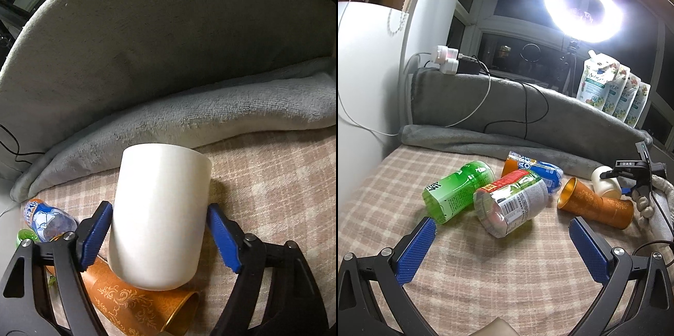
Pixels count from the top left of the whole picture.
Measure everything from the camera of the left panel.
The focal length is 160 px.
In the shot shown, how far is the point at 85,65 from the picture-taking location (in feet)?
0.346

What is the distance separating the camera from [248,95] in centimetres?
10.2

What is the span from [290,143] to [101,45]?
188 millimetres

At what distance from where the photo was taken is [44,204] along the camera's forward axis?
0.615ft

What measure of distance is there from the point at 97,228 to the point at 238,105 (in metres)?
0.127

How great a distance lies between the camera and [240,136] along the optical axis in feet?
0.468

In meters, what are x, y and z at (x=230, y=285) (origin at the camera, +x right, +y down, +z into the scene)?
(0.058, 0.104, 0.105)

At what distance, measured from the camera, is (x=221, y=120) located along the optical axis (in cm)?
11.5

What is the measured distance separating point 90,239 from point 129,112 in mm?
124

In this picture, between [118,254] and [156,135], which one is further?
[156,135]

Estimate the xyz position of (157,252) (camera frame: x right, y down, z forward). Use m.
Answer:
(-0.005, 0.047, 0.081)

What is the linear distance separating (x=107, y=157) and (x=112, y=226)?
0.328 ft

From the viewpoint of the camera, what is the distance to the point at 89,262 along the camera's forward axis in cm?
6.3

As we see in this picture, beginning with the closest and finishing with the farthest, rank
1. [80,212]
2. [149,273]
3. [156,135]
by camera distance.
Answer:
[149,273] → [156,135] → [80,212]

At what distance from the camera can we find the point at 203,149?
0.158 m

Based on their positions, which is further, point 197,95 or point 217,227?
point 197,95

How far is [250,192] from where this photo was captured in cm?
12.7
